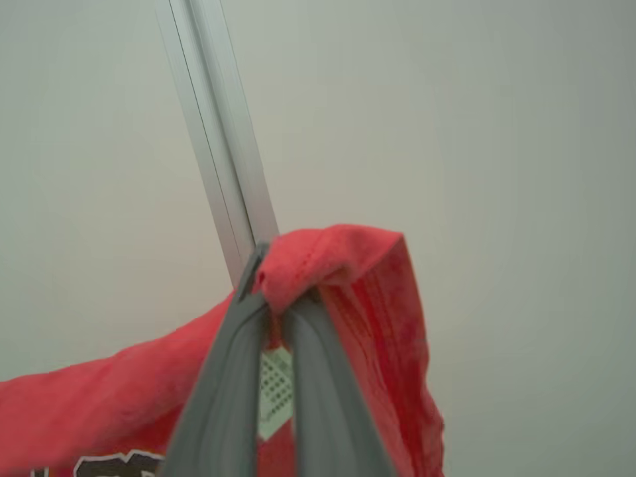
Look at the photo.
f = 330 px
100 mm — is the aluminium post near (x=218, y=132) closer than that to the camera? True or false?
False.

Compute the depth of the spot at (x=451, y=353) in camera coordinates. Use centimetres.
The depth is 35.4 cm.

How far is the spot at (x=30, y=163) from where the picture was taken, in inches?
Looks like 14.3 in.

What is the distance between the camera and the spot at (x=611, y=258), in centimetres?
Approximately 31.9 cm.

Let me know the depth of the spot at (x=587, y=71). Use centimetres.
Maybe 28.6 cm.

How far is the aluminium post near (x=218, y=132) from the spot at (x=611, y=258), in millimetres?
That's roughly 402 mm.

